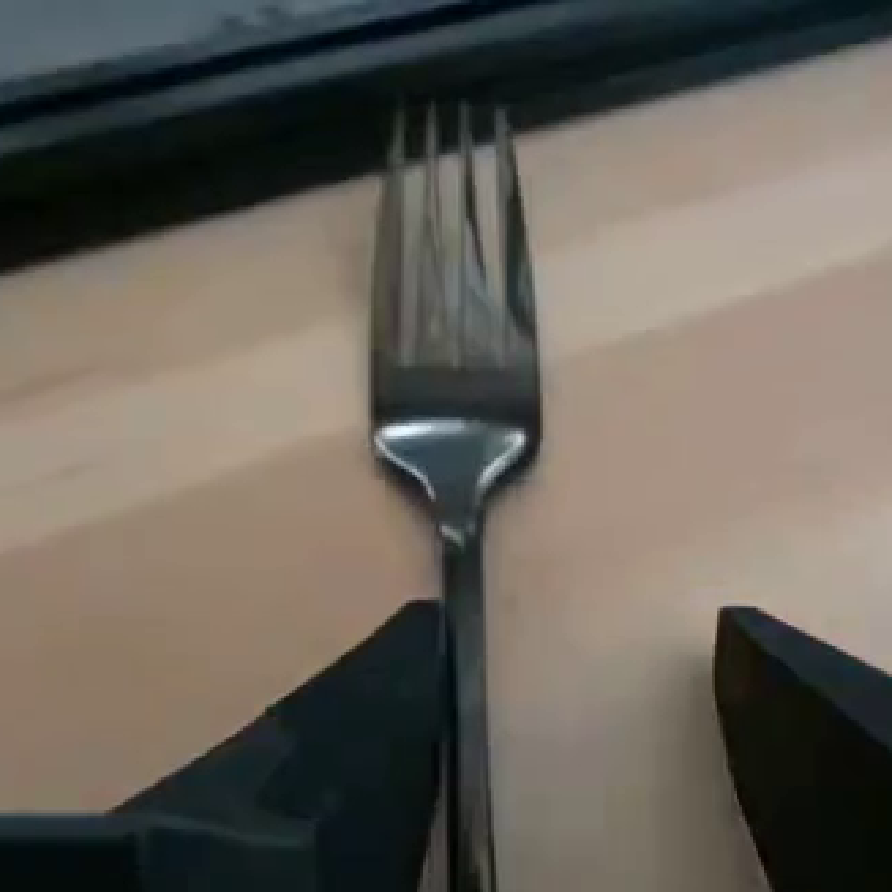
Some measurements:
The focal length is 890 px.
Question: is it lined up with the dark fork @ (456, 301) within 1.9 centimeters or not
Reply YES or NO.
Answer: NO

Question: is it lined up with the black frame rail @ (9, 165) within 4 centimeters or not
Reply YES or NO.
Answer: NO

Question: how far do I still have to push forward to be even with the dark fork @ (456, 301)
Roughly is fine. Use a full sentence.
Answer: Depth-wise, along the approach, the dark fork @ (456, 301) lies in front of the fingers by 4 centimeters.

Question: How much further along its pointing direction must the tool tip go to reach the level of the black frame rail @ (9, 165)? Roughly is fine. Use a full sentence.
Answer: Looking down the gripper's axis, the fingertips are behind the black frame rail @ (9, 165) by 5 centimeters.

